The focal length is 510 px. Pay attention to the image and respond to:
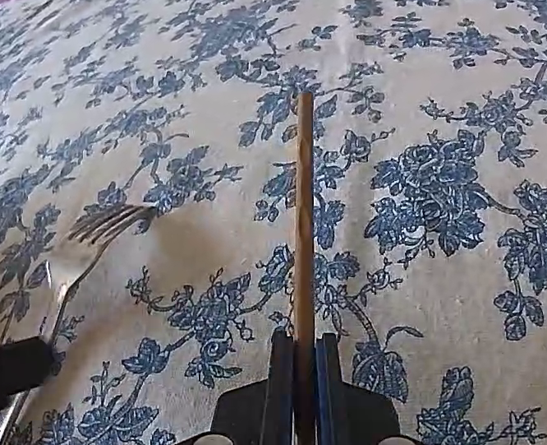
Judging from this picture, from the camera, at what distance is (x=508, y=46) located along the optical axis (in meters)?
0.256

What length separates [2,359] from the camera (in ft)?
0.455

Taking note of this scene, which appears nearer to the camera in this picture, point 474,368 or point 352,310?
point 474,368

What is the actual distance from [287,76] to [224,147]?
63 millimetres

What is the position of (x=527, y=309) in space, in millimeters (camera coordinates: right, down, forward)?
(84, 29, 151)

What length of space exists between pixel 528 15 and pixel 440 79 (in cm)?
10.2

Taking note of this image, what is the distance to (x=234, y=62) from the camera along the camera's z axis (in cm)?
29.9

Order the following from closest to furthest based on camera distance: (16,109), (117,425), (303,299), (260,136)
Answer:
(303,299) < (117,425) < (260,136) < (16,109)

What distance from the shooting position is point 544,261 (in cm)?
16.1

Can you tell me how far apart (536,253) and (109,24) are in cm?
40.2

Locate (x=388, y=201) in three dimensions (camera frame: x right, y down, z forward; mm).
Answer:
(46, -9, 198)

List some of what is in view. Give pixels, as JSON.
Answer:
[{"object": "chopstick", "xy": [305, 214]}]

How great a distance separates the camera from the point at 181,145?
0.258 m

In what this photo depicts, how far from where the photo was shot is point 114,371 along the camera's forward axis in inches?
6.85

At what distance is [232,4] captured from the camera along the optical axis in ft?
1.234

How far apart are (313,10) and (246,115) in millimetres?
127

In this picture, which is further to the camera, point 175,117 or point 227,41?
point 227,41

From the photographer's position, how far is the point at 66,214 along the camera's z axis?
9.57 inches
